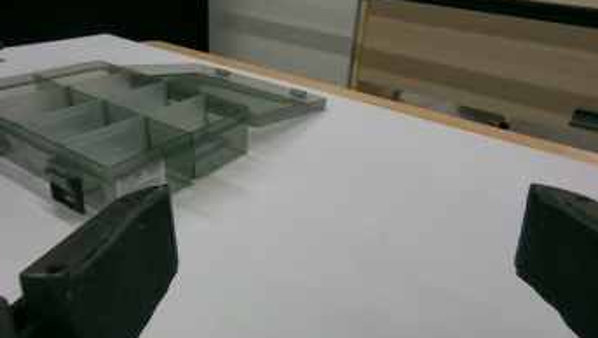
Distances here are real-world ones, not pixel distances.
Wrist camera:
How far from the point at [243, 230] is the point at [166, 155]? 0.073 m
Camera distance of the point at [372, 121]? 0.436 m
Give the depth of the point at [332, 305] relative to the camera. 0.197 m
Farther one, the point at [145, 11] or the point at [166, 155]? The point at [145, 11]
